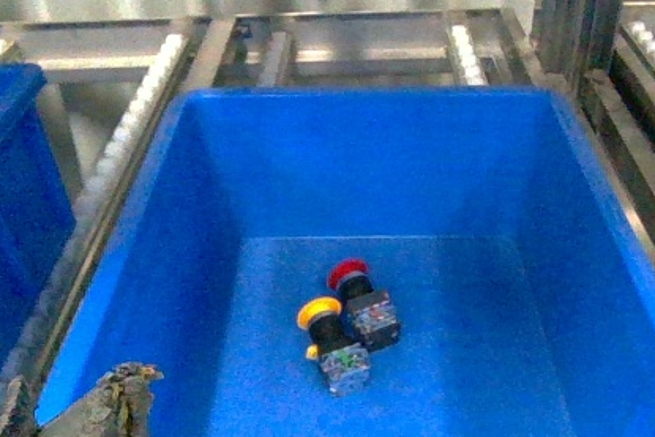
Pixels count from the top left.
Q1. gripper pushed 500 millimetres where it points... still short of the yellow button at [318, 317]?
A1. no

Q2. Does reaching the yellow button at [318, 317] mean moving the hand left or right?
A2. left

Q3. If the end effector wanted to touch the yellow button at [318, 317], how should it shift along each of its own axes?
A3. left by 49 millimetres, down by 254 millimetres, forward by 365 millimetres

